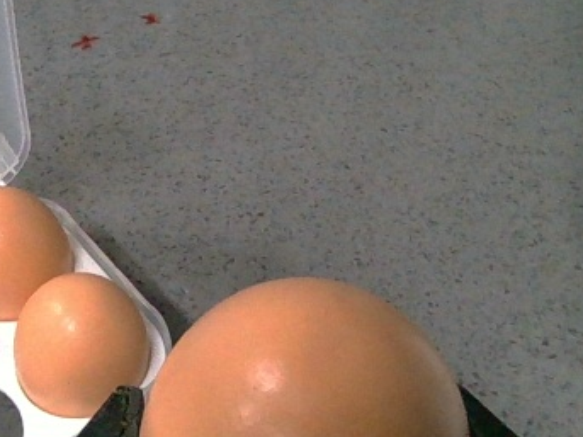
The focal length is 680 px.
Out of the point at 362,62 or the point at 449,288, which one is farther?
the point at 362,62

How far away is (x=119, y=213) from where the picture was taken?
29.1cm

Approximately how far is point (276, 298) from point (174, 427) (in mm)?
20

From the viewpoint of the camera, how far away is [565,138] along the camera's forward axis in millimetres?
363

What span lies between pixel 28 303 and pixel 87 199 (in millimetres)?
113

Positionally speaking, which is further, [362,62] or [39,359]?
[362,62]

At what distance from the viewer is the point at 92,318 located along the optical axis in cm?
18.3

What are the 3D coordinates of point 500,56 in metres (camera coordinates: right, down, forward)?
(0.120, -0.094, 0.414)

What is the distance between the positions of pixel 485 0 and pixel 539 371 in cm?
28.5

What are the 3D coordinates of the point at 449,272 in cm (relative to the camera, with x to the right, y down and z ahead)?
(6.5, 2.3, 28.9)

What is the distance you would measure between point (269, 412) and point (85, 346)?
12.1 cm

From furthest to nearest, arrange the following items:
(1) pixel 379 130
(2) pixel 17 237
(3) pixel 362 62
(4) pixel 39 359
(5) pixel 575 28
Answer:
(5) pixel 575 28 > (3) pixel 362 62 > (1) pixel 379 130 > (2) pixel 17 237 > (4) pixel 39 359

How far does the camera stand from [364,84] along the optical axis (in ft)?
1.249

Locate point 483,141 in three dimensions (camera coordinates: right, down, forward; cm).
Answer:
(9.5, -3.8, 35.5)

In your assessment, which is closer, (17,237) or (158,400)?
(158,400)

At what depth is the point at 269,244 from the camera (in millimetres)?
289

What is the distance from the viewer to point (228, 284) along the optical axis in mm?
271

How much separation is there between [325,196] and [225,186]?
0.046 m

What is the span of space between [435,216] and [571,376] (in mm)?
89

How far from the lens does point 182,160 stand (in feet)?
1.051

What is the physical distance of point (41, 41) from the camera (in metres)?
0.381

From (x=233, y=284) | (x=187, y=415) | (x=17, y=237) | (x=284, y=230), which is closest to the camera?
(x=187, y=415)

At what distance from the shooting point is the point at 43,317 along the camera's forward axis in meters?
0.182
